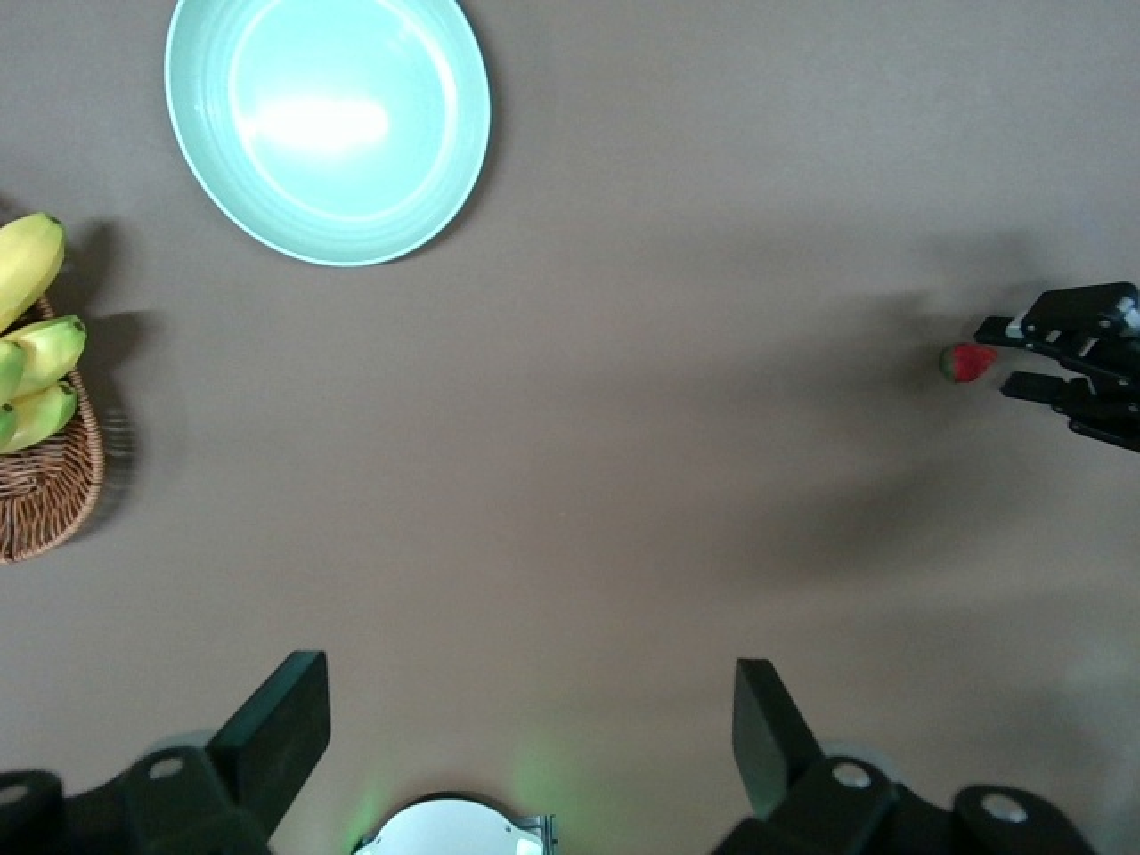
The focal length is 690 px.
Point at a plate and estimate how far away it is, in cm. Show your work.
Position in the image: (330, 120)
Opposite edges: (175, 133), (488, 133)
Size in pixels = 488 - 175 = 313 px
True size ~ 19.5 cm
Distance from the camera = focal length * true size / size in pixels = 690 * 19.5 / 313 = 43.0 cm
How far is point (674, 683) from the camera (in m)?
0.640
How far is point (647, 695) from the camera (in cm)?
64.3
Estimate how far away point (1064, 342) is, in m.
0.439
